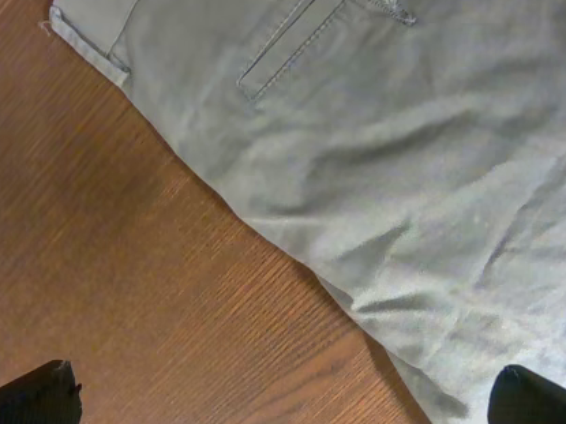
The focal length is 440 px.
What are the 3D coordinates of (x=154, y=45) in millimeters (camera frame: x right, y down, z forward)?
(-66, -86, 231)

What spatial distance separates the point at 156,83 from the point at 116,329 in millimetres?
140

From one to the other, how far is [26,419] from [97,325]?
0.19 meters

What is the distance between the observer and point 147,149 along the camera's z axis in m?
0.25

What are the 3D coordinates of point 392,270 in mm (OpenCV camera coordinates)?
(53, 29, 216)

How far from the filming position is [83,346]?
0.843 ft

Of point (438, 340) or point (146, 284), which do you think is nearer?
point (438, 340)

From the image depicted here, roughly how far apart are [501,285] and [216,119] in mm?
162

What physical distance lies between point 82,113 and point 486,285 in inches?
9.15

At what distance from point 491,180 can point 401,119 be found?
0.05m

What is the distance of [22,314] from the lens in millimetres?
259

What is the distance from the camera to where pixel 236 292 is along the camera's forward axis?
24.9 centimetres

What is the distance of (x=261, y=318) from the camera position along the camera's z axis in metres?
0.25

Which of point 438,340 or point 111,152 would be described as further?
point 111,152

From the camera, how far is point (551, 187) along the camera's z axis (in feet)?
0.67

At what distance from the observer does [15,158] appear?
25.4 centimetres

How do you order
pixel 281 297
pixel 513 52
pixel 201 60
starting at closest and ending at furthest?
pixel 513 52 < pixel 201 60 < pixel 281 297

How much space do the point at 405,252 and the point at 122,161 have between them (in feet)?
0.53

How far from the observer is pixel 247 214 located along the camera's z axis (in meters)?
0.23

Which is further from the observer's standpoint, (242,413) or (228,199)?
(242,413)

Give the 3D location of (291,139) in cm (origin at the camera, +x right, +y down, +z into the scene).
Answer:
(0.4, -3.6, 22.3)

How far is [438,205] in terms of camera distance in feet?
0.69

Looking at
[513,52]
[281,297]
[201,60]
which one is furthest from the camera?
[281,297]
